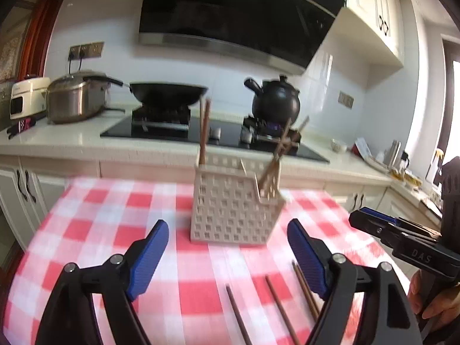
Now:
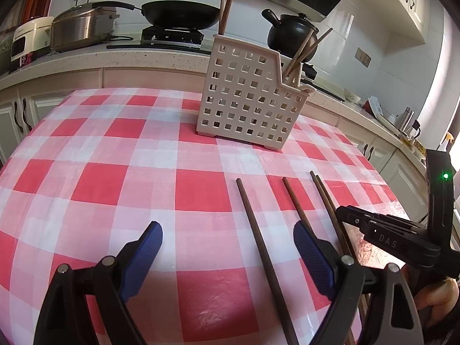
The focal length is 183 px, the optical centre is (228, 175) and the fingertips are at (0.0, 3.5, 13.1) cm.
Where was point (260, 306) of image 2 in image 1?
out of view
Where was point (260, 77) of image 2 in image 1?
[240, 198]
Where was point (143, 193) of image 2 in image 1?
[156, 303]
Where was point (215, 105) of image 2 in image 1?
[203, 222]
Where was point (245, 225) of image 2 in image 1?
[234, 322]
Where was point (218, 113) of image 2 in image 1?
[206, 228]
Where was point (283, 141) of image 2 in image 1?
[266, 240]
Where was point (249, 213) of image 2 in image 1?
[237, 313]
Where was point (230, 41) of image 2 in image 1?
[209, 172]
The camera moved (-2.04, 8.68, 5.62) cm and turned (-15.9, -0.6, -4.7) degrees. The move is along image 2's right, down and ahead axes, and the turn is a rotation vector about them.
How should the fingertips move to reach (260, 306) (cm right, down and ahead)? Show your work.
Match in image 1: out of view, so can't triangulate
Depth ≈ 11.4 cm
Right of the camera ≈ 2.5 cm
Down from the camera ≈ 10.2 cm
Offset = (right, down, depth) − fingertips = (2.5, 10.2, 11.4) − (0.0, 3.5, 13.1) = (2.5, 6.7, -1.7) cm
Is that point where the fingertips would close? no
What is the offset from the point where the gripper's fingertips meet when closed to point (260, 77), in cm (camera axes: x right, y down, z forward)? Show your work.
Match in image 1: (240, 198)
Lens distortion: too large to triangulate
Depth ≈ 20.8 cm
Right of the camera ≈ 4.1 cm
Down from the camera ≈ -12.5 cm
Offset = (right, down, depth) − fingertips = (4.1, -12.5, 20.8) − (0.0, 3.5, 13.1) = (4.1, -16.0, 7.7) cm
Is that point where the fingertips would close? no
